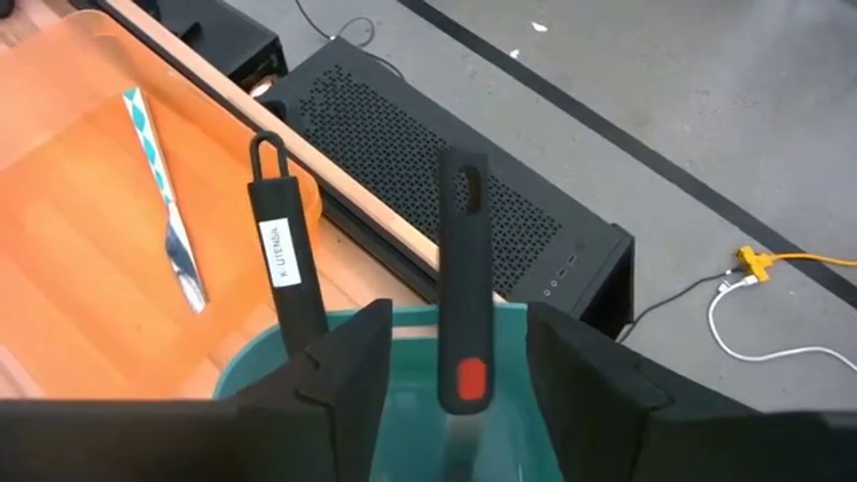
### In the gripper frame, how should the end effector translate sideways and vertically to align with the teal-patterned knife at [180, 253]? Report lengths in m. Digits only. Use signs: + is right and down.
-0.196, +0.066

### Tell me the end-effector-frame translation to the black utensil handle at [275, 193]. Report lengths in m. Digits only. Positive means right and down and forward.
-0.071, -0.014, +0.074

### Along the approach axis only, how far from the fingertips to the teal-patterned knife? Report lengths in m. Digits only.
0.207

